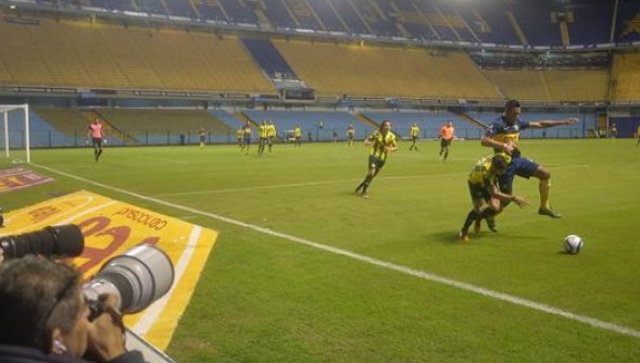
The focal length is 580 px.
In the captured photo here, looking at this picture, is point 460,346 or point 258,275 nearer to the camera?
point 460,346

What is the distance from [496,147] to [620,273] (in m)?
3.27

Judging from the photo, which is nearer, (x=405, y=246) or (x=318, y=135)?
(x=405, y=246)

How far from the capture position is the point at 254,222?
1079cm

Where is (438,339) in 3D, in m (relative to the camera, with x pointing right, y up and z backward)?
(1.00, -1.33, -5.00)

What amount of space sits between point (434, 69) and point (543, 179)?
66.6 m

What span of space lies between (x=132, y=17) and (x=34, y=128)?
1791cm

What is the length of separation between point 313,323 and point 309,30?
65.9 meters

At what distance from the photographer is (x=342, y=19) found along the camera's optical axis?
72200 mm

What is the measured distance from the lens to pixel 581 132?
74.1m

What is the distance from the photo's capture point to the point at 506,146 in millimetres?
9842

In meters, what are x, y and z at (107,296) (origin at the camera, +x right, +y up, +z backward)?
(-0.80, -0.43, -2.17)

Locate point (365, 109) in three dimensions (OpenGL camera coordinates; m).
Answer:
(5.21, 8.31, -66.79)

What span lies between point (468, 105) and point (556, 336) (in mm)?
70239

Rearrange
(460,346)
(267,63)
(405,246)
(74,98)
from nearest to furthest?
1. (460,346)
2. (405,246)
3. (74,98)
4. (267,63)

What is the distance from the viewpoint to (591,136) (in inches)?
2839

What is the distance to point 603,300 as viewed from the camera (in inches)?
241

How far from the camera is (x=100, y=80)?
5084 cm

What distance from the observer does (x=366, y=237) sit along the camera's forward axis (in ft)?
30.9

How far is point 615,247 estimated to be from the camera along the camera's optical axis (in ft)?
28.5

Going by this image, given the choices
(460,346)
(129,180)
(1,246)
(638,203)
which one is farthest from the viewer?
(129,180)

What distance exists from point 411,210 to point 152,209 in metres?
5.57

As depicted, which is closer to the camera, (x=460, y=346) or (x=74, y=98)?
(x=460, y=346)
